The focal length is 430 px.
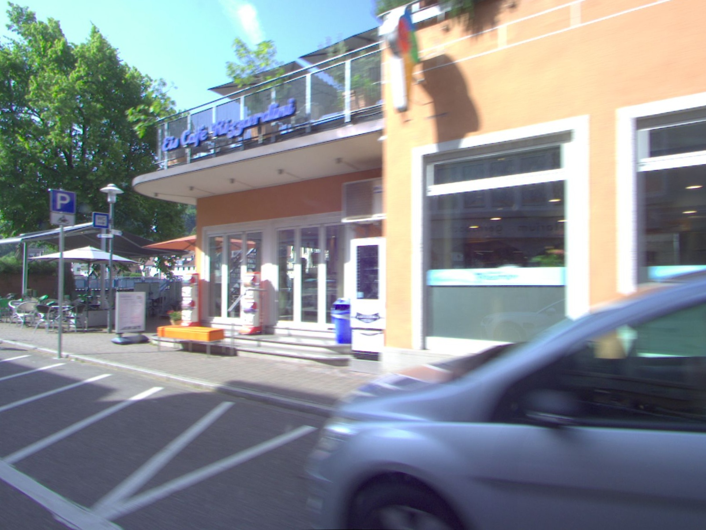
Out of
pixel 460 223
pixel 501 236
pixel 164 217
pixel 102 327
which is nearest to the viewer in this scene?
pixel 460 223

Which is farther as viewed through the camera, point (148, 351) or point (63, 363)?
point (148, 351)

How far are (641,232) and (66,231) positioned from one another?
18.7 meters

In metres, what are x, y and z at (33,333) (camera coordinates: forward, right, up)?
(11.66, -8.64, -1.78)

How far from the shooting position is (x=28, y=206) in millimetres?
17779

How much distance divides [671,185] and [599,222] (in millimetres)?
5774

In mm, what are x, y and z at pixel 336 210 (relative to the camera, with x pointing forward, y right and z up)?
(8318, -329, 995)

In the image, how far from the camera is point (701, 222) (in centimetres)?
969

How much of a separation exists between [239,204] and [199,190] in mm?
1092

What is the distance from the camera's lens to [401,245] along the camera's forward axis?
5969 mm

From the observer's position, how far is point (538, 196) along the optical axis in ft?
31.2

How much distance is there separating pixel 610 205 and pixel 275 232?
637 cm

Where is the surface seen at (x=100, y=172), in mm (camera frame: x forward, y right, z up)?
(18327, -10656, 3722)

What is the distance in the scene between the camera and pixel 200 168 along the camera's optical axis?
8.44 m

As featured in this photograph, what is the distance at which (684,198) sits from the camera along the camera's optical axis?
29.0ft

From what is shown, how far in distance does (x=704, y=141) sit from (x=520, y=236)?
224 inches

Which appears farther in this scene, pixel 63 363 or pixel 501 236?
pixel 501 236

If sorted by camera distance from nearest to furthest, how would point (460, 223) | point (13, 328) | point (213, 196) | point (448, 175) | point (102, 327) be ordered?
point (448, 175) → point (460, 223) → point (213, 196) → point (13, 328) → point (102, 327)

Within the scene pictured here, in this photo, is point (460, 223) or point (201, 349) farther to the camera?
point (201, 349)

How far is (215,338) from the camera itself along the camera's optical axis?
825cm

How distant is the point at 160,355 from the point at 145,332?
4.77 meters

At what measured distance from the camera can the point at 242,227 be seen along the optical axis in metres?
9.76

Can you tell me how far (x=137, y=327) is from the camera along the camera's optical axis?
10.4 meters
